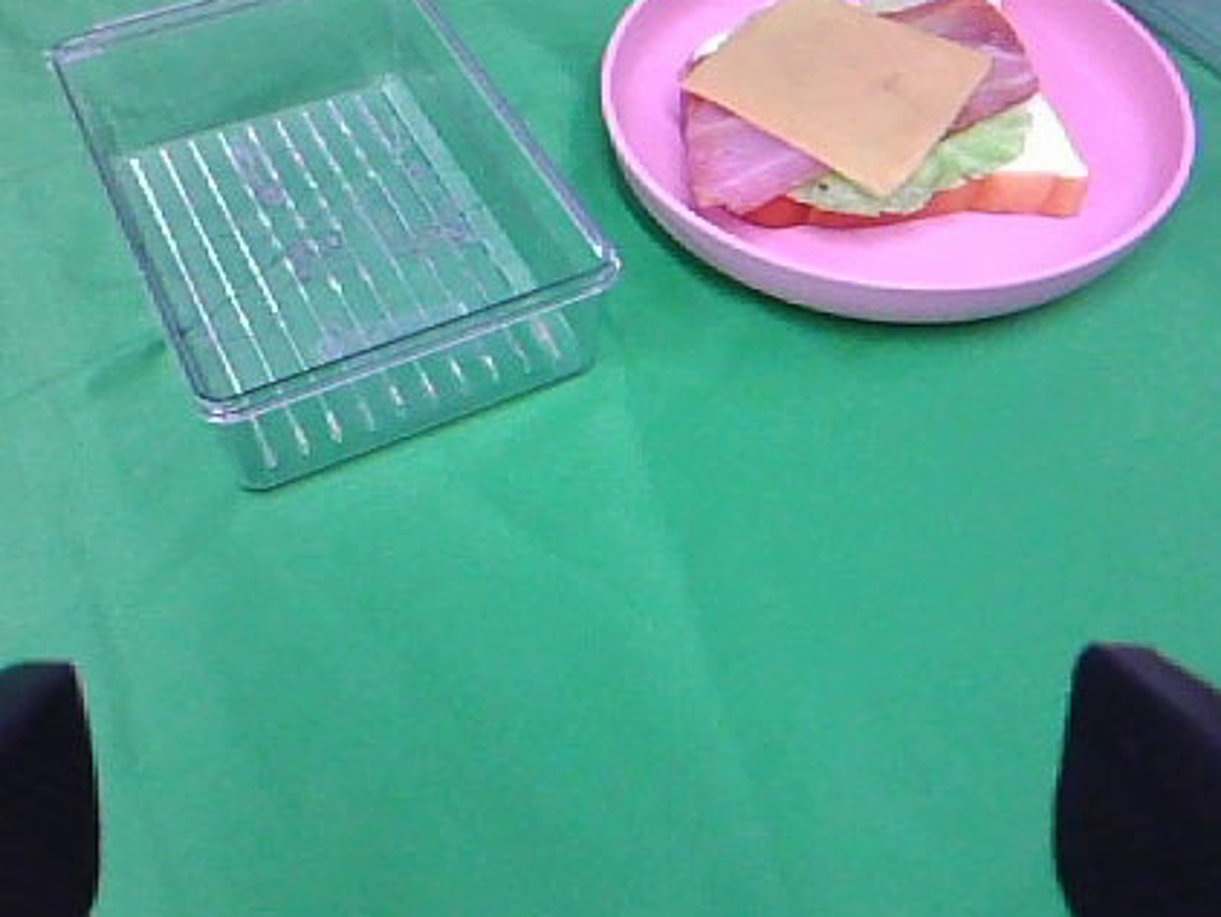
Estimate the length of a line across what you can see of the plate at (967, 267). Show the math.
True size ~ 20.8 cm
Edge pixels: (606, 120), (1193, 120)
Size in pixels = 1193 - 606 = 587 px
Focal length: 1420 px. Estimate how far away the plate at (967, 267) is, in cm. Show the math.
Distance = focal length * true size / size in pixels = 1420 * 20.8 / 587 = 50.3 cm
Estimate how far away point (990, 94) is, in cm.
51.8
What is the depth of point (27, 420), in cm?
45.6
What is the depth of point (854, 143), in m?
0.50
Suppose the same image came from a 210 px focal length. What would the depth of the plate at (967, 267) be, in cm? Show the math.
Distance = focal length * true size / size in pixels = 210 * 20.8 / 587 = 7.4 cm
